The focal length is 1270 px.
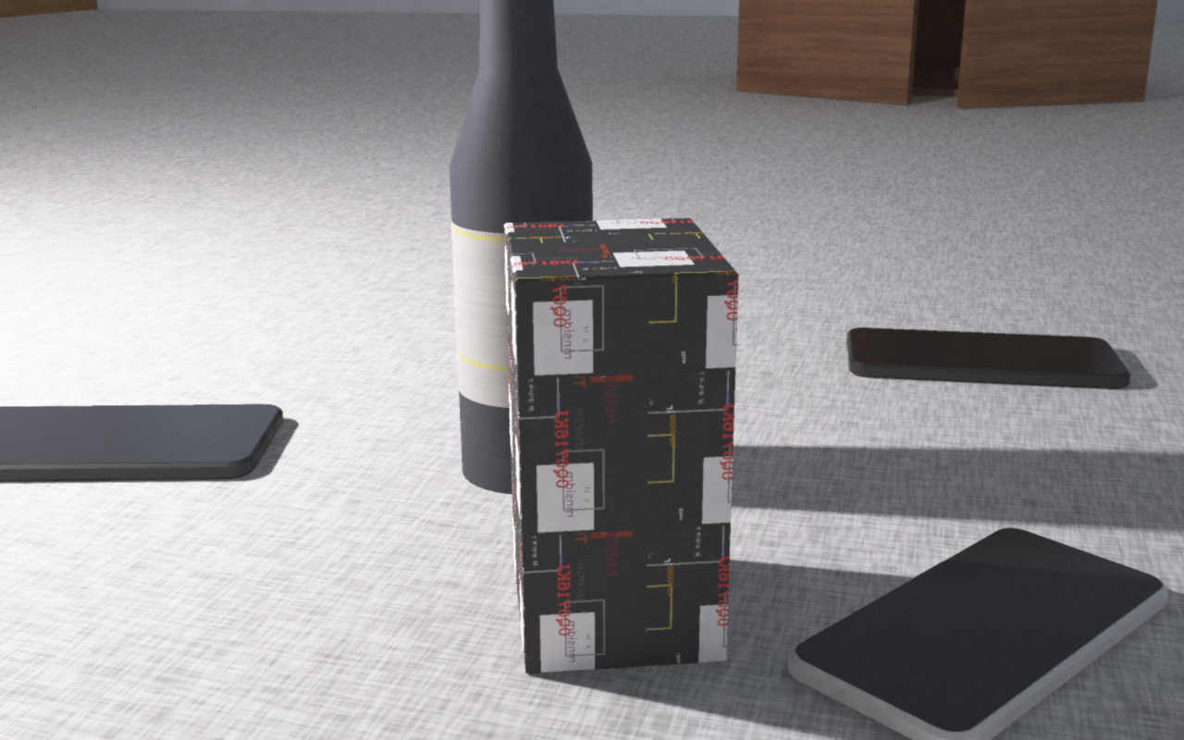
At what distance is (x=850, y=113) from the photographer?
170.4cm

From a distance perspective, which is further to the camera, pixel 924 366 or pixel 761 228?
pixel 761 228

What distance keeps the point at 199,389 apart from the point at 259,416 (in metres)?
0.079

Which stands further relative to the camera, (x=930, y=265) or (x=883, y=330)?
(x=930, y=265)

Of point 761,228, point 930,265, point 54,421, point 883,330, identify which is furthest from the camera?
point 761,228

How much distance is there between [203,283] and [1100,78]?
4.439 feet

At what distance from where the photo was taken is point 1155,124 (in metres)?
1.588

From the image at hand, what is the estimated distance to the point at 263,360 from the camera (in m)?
0.725

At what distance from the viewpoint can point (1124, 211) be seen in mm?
1096

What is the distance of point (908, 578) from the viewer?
1.559ft

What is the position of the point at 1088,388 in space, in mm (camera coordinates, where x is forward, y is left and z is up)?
(672, -263, -10)

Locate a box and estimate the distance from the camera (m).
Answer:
[621, 441], 0.392 m

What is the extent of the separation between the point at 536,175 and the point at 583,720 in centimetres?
21.8

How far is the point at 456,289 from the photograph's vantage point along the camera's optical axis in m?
0.539

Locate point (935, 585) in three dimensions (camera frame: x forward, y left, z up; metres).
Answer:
(0.453, -0.123, -0.077)

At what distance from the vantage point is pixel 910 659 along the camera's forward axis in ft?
1.335

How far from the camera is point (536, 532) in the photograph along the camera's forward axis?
0.398 meters

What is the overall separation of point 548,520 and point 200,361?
0.392 m
